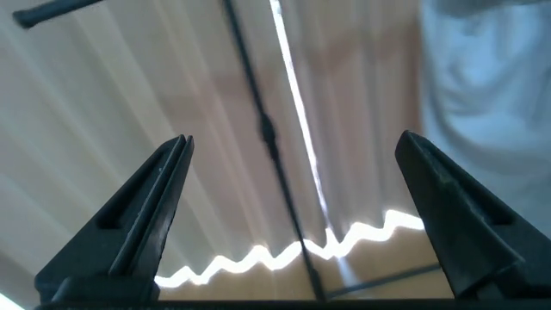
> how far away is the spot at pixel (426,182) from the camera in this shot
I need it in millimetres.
140 mm
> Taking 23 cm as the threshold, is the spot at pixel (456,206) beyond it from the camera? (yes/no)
no
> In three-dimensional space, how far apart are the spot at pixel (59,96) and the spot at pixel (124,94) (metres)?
0.161 m
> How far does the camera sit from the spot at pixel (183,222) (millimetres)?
1079 mm
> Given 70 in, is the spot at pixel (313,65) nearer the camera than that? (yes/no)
yes
